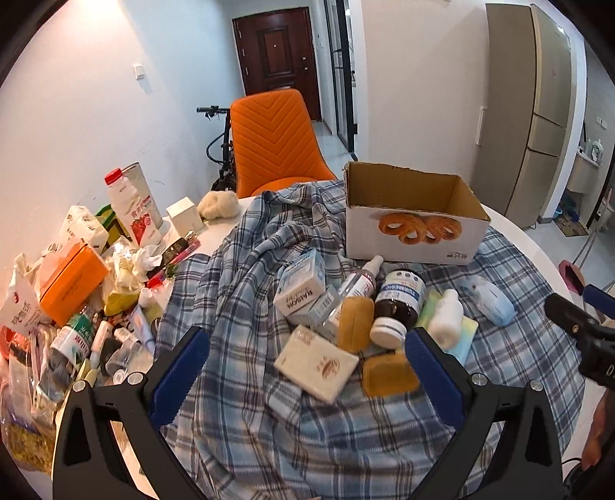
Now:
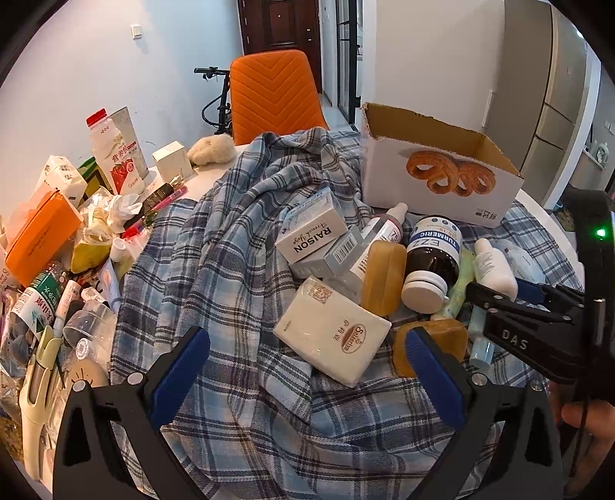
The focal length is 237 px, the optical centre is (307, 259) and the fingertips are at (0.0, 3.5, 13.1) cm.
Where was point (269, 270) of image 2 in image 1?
[270, 318]
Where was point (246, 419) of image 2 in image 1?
[255, 427]
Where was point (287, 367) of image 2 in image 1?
[284, 389]
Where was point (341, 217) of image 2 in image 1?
[321, 280]
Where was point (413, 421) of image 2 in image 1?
[379, 430]
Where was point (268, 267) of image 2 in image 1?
[269, 315]
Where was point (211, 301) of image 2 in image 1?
[228, 343]
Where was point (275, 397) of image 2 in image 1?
[275, 411]
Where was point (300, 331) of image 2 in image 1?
[292, 365]
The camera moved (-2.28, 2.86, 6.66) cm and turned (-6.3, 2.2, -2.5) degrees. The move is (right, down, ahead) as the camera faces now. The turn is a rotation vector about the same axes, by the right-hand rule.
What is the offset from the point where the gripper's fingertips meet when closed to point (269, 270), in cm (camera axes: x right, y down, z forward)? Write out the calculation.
Same point in image 1: (270, 318)
Lens distortion: too large to triangulate
Depth ≈ 22.0 cm
Right of the camera = (x - centre x) * depth / focal length = (269 - 307) * 22.0 / 237 = -3.5 cm
Down from the camera = (y - centre y) * depth / focal length = (270 - 259) * 22.0 / 237 = 1.0 cm
From the fingertips = (right, down, depth) - fingertips = (-3.5, 1.0, 22.0) - (0.0, 3.5, 13.1) = (-3.5, -2.5, 8.9) cm
Would closing now pinch that exact spot? no
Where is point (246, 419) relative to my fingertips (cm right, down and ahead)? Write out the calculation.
Same point in image 1: (255, 427)
Lens distortion: too large to triangulate
Depth ≈ 13.8 cm
Right of the camera ≈ -4.4 cm
Down from the camera ≈ 11.4 cm
From the fingertips = (right, down, depth) - fingertips = (-4.4, 11.4, 13.8) - (0.0, 3.5, 13.1) = (-4.4, 7.9, 0.7) cm
Would closing now pinch that exact spot? no
